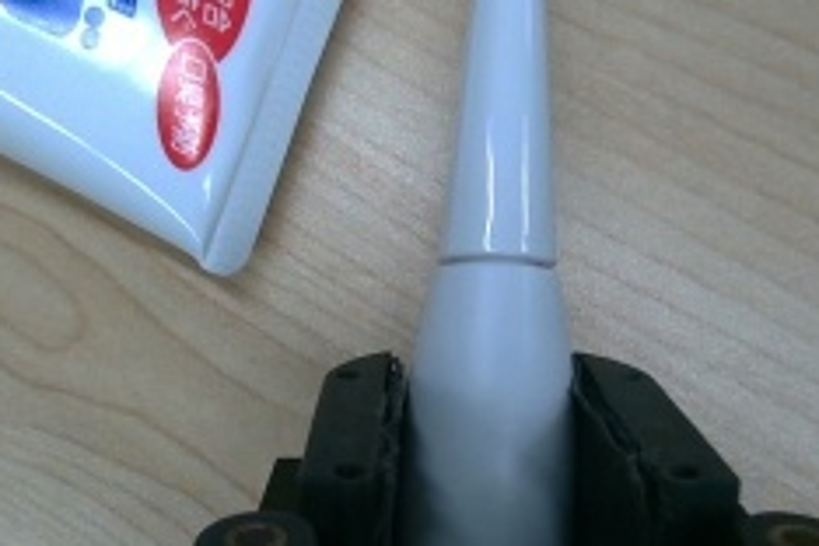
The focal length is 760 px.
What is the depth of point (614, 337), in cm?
11.1
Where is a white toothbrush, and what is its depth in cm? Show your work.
Location: (491, 299)
Endpoints: (410, 364), (567, 373)
Apparent span = √((567 - 410)² + (373 - 364)²) = 157 px
Real span ≈ 1.8 cm
Distance from the camera = focal length · real span / apparent span = 760 · 1.8 / 157 = 8.7 cm
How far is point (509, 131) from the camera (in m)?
0.085
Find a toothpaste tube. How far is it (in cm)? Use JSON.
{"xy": [78, 54], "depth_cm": 9.6}
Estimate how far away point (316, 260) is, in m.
0.113
